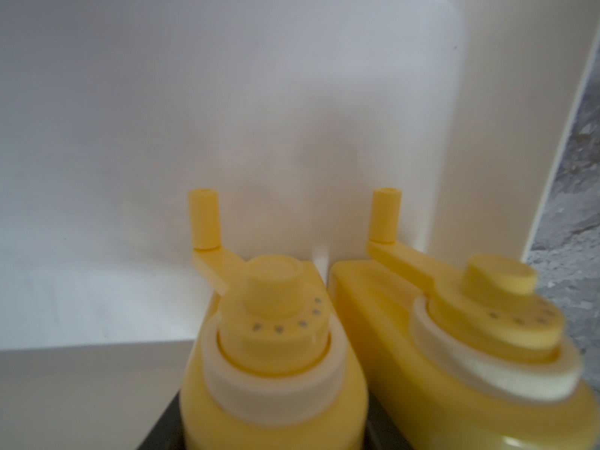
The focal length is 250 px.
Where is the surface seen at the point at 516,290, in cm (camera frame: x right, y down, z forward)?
(5.1, 1.5, 6.6)

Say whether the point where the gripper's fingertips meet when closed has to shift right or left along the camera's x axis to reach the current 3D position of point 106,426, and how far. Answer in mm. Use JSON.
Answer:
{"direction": "left", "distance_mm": 79}

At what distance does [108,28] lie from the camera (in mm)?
85

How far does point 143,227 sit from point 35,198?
4.4 cm

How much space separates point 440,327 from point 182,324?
0.378 feet

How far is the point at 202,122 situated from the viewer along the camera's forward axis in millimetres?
100

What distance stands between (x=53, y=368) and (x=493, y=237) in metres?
0.215

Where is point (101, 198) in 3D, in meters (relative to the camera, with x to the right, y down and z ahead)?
(-0.086, -0.011, 0.100)

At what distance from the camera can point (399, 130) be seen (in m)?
0.117

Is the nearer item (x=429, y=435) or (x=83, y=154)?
(x=429, y=435)

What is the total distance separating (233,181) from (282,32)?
5.7 cm

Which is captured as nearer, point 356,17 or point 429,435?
point 429,435

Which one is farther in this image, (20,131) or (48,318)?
(48,318)

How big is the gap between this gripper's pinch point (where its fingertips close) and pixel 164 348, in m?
0.072

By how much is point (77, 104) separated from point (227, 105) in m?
0.057

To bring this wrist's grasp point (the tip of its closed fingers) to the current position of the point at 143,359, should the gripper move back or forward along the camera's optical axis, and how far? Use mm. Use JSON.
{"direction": "forward", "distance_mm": 32}

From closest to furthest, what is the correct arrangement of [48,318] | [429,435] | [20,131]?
[429,435], [20,131], [48,318]

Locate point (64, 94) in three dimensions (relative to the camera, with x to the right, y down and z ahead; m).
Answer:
(-0.090, -0.047, 0.087)

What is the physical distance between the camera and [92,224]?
4.03 inches

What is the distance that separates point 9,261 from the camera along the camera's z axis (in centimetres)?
10.0

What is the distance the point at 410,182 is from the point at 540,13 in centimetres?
6.1

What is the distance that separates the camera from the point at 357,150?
115mm

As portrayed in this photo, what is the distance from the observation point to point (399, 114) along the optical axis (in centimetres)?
11.5

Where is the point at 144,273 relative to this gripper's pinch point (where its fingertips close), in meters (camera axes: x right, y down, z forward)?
(-0.065, -0.031, 0.020)

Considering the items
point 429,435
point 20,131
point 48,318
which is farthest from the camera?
point 48,318

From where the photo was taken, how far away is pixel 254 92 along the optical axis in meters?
0.101

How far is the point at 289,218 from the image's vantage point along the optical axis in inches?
4.66
